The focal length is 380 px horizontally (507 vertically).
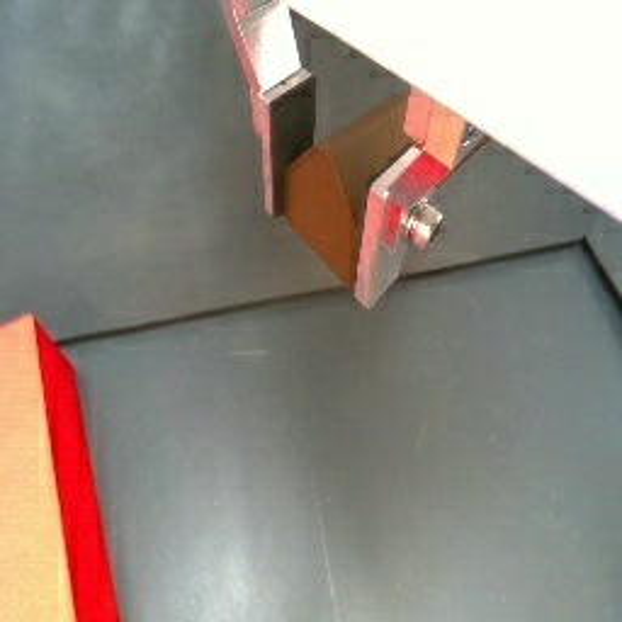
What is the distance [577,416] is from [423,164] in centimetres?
22.1

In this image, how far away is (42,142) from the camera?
23.7 centimetres

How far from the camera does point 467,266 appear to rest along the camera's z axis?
304 mm

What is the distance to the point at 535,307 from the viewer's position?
289mm

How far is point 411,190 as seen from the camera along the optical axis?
4.24 inches

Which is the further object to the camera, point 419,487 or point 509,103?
point 419,487

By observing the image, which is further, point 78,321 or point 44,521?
point 78,321

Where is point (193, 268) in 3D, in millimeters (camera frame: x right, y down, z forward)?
(-77, -24, 265)

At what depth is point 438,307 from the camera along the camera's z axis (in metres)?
0.287

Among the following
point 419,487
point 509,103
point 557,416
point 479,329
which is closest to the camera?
point 509,103

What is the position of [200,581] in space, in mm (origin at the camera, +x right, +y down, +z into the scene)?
(-57, 111, 207)

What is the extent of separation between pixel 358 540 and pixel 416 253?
0.158 meters

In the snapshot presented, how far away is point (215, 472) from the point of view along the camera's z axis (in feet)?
0.763

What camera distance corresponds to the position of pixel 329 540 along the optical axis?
0.714ft

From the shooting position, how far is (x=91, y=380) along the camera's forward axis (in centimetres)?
25.7

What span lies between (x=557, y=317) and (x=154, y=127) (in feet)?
1.004

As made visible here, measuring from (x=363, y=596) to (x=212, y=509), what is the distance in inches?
3.65

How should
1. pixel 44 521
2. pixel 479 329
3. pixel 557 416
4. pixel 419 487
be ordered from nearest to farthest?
pixel 44 521
pixel 419 487
pixel 557 416
pixel 479 329

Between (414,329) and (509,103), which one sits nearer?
(509,103)

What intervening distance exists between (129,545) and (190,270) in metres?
0.133

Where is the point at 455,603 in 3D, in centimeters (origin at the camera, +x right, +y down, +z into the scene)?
(8.3, 11.8, 20.5)

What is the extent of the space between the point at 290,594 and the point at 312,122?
180 mm

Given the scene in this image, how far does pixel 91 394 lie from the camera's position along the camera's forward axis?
0.252m
